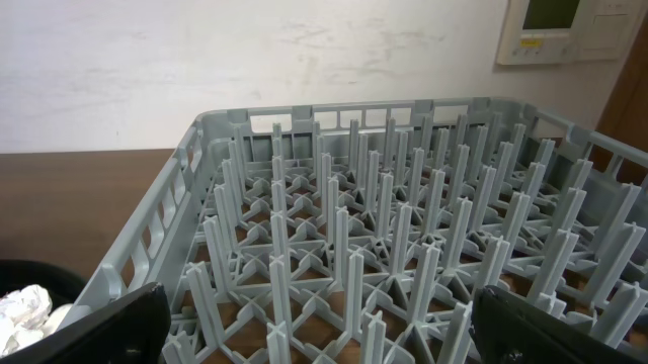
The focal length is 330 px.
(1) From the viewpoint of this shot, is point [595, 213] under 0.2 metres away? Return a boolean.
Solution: false
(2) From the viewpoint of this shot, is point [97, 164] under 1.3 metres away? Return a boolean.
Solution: true
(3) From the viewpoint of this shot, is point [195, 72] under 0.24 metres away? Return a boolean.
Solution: false
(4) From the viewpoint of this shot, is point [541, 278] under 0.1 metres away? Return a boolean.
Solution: false
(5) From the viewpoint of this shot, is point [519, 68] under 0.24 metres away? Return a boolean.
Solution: false
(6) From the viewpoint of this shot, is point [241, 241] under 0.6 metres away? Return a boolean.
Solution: true
